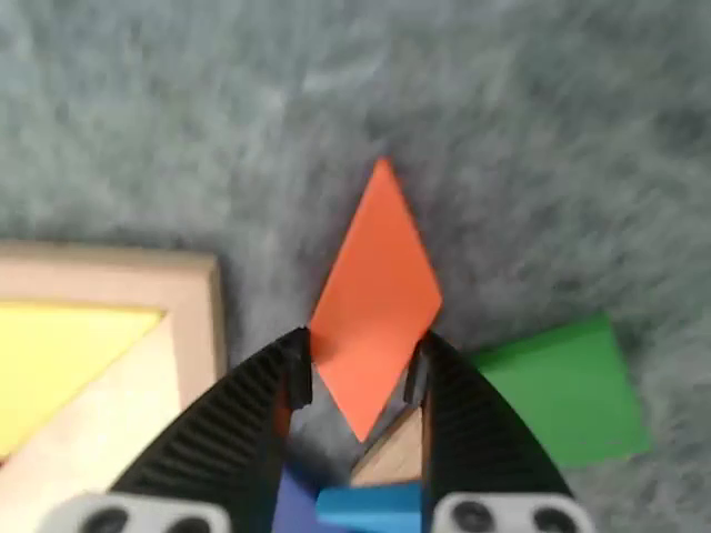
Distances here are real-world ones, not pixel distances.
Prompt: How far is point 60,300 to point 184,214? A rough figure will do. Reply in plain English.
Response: ~0.03 m

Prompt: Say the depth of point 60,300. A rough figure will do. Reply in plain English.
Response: About 0.12 m.

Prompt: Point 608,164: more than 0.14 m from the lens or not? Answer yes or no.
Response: No

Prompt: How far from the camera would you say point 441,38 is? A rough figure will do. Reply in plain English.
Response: Around 0.09 m.

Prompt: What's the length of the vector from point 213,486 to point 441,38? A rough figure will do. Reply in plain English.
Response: Roughly 0.09 m in a straight line.

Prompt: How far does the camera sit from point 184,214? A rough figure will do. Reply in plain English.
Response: I'd estimate 0.11 m.

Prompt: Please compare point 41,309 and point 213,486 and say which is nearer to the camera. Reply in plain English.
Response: The closer one is point 213,486.

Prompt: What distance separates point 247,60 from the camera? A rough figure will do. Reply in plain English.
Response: Its depth is about 0.10 m.

